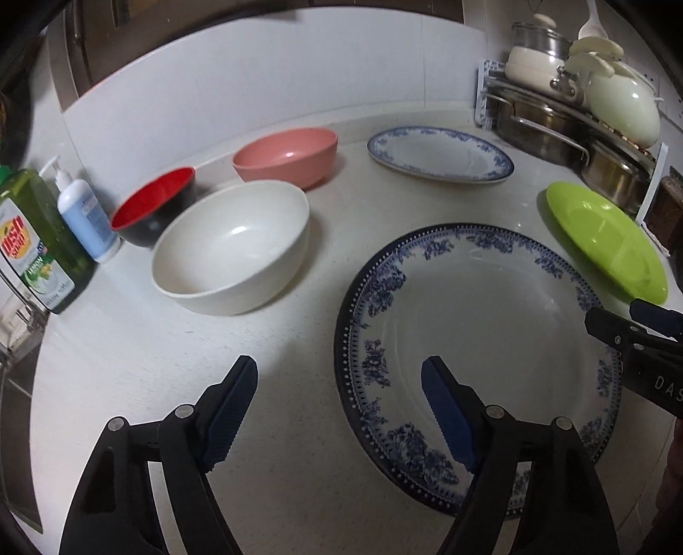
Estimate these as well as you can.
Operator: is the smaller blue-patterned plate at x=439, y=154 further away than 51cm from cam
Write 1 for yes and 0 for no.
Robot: 0
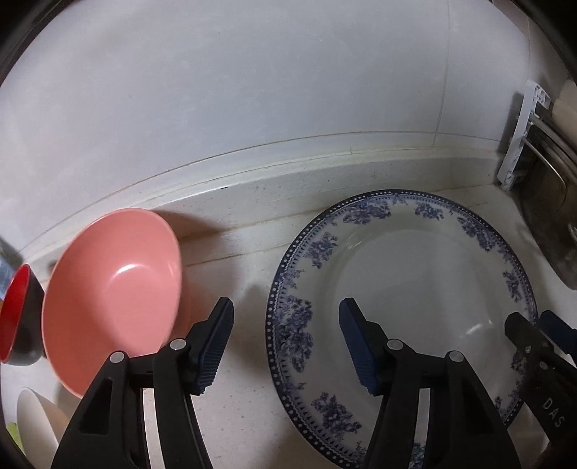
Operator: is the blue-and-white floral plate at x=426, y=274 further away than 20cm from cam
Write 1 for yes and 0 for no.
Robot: 0
